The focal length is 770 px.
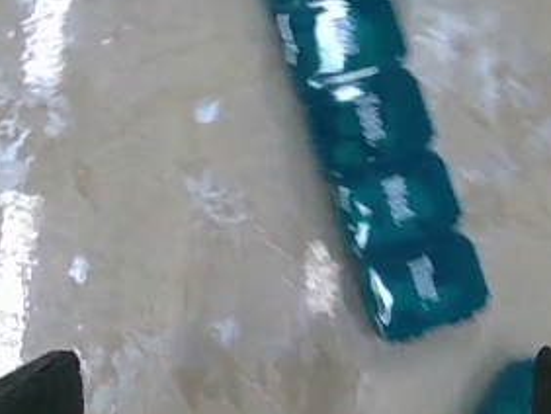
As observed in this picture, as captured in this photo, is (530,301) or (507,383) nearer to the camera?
(507,383)

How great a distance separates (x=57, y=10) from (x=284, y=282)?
121mm

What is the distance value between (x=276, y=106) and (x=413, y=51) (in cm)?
5.4

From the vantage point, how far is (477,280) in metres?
0.252

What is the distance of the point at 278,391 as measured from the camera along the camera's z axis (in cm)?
26.5

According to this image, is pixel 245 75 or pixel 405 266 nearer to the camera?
pixel 405 266

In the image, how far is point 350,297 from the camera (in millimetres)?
271

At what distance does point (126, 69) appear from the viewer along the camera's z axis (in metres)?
0.273

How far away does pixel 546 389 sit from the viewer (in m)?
0.136

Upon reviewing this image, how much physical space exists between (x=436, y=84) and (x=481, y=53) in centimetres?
2.1

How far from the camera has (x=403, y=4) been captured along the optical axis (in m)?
0.285

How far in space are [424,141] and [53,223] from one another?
0.420 feet

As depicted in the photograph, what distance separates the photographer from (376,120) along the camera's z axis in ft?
0.836

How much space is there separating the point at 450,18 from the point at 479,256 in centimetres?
8.8

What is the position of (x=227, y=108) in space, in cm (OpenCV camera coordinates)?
(-1.6, -3.4, 27.5)

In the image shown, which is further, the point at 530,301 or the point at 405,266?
the point at 530,301

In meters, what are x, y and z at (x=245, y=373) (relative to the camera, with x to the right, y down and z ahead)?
(-0.010, 0.058, 0.265)

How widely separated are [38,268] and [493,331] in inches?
6.37

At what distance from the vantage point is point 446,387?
0.270 m

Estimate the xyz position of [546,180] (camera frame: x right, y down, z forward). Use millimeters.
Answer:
(101, -10, 283)

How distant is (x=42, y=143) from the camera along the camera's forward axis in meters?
0.267
